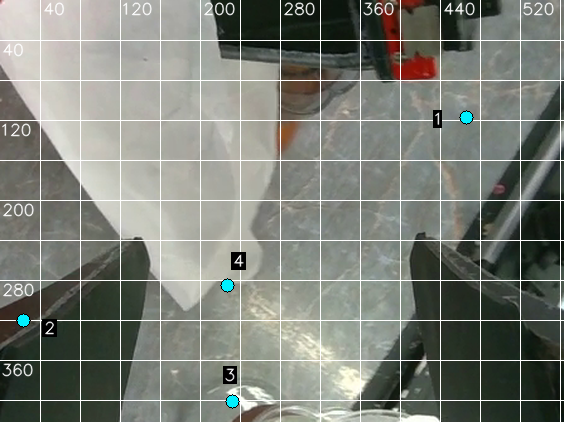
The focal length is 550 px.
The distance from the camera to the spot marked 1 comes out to 51.4 cm.
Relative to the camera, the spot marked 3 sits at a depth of 40.1 cm.
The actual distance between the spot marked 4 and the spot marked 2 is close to 32.8 cm.
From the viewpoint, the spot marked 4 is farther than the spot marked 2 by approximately 32.6 cm.
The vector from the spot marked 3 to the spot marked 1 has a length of 33.0 cm.
